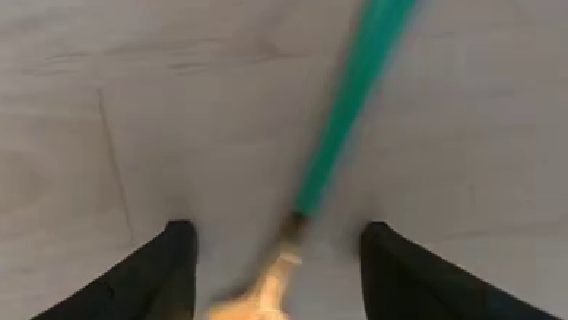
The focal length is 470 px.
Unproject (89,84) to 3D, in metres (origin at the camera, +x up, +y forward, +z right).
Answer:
(0.016, 0.094, -0.040)

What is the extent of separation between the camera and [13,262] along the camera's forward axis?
105 millimetres

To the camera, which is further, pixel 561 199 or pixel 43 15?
pixel 561 199

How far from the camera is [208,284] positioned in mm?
111

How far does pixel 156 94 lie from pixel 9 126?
0.033 metres

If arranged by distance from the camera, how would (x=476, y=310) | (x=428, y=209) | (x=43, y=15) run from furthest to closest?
(x=428, y=209)
(x=43, y=15)
(x=476, y=310)

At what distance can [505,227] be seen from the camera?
4.48 inches

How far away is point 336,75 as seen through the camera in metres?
0.099

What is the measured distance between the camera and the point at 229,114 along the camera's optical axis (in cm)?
9.9

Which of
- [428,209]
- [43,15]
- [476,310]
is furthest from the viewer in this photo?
[428,209]

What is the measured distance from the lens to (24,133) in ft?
0.313

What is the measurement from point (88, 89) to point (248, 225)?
1.80 inches

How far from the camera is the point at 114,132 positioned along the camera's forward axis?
98 mm

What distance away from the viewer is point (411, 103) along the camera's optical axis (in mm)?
102

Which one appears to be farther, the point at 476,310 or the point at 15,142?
the point at 15,142

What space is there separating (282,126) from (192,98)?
0.065 ft

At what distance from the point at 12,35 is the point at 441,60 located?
0.087 meters

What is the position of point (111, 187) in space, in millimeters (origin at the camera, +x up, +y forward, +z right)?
(-6, 101, -38)

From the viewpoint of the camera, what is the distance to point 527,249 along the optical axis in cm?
11.6

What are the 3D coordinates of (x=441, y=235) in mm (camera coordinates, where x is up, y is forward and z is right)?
(-17, 113, 36)

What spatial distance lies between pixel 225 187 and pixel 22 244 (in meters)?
0.049

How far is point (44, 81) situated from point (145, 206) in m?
0.034

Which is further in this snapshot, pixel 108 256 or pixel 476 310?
pixel 108 256
